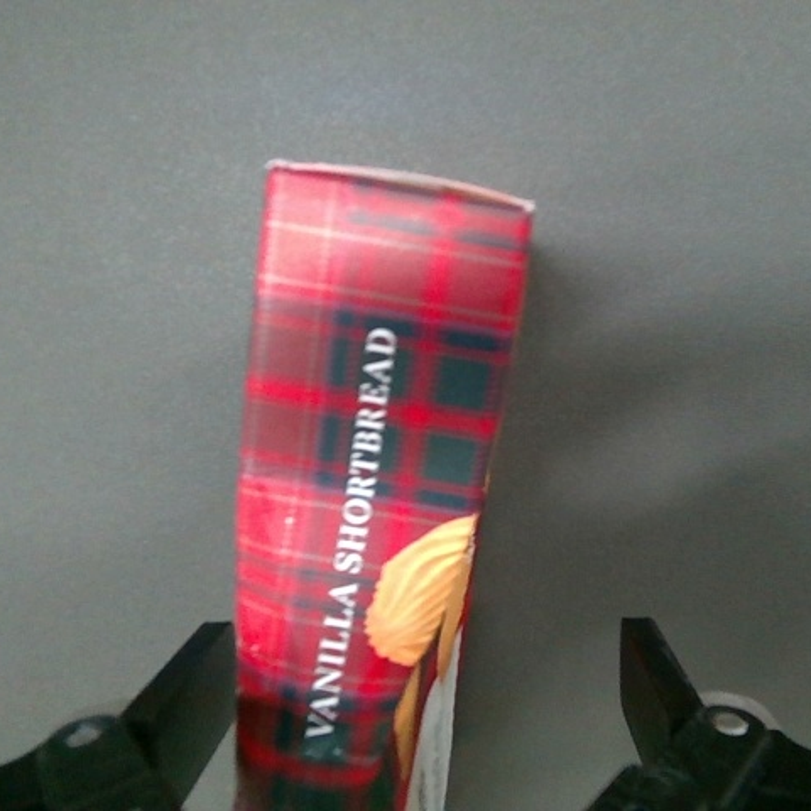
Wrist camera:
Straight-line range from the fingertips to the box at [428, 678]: 5.2 centimeters.
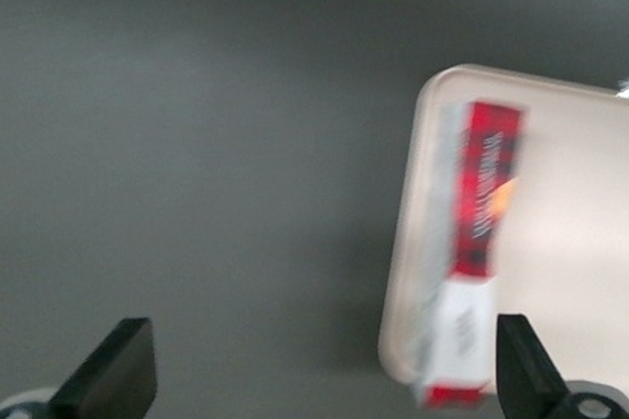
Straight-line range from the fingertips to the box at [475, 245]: 24.6 centimeters.
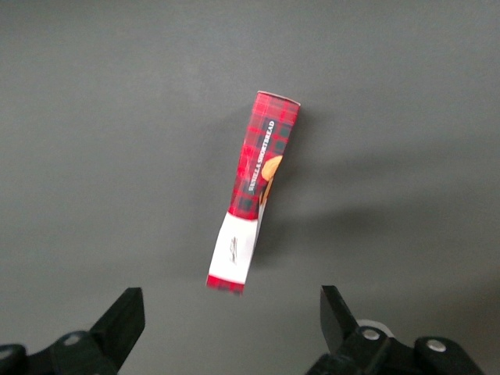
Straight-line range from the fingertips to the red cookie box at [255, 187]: 13.9 centimeters.
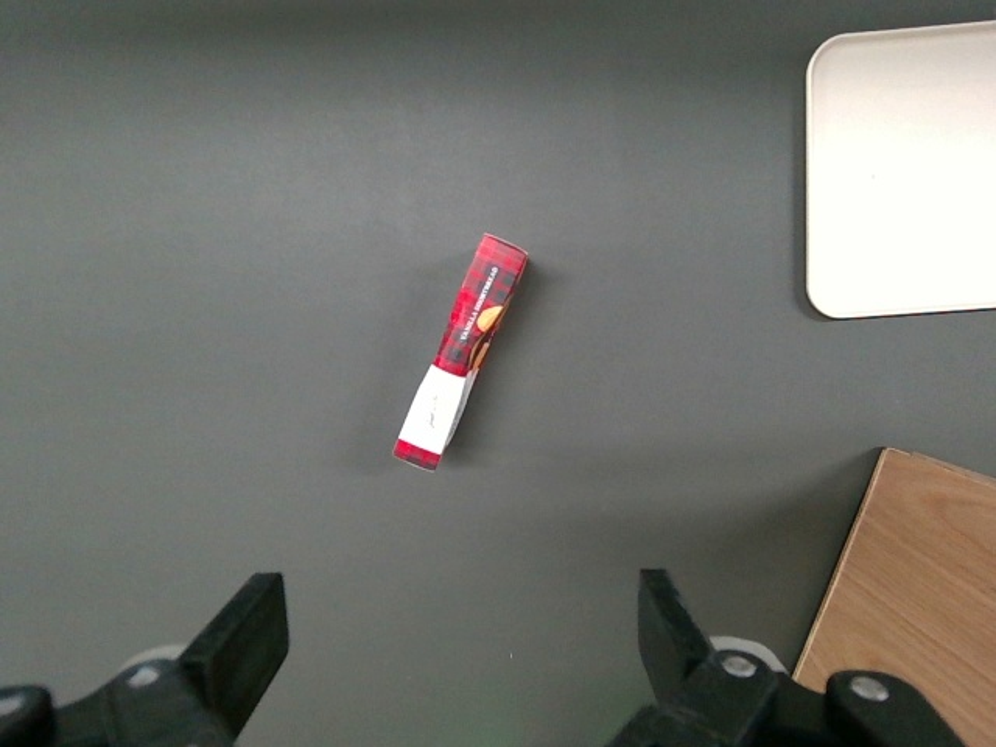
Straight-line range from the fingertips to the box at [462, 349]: 36.9 centimeters.
